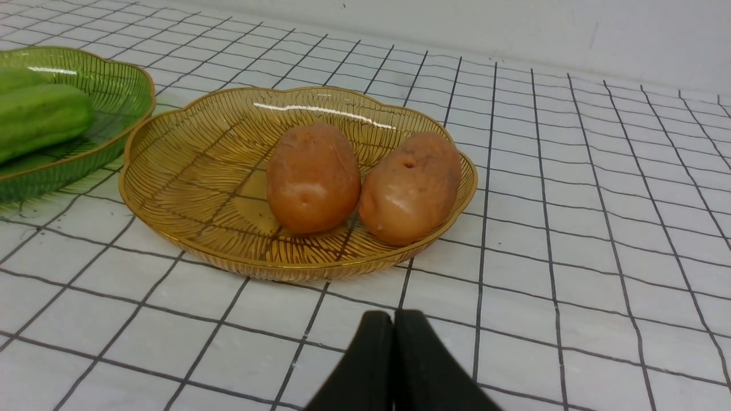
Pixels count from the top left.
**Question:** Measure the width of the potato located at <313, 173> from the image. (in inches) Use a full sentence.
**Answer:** A gripper closing on the potato located at <313, 173> needs an opening of about 2.4 inches.

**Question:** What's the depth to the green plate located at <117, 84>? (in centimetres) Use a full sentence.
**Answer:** Looking through the camera, the green plate located at <117, 84> is about 48.0 centimetres away.

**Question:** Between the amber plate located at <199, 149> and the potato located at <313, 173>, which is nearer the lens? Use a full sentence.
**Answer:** Looking at the potato located at <313, 173> and the amber plate located at <199, 149>, what sits nearer the lens is the potato.

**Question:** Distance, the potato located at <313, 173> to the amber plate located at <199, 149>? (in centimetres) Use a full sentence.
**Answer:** The Euclidean distance from the potato located at <313, 173> to the amber plate located at <199, 149> measures 14.4 centimetres.

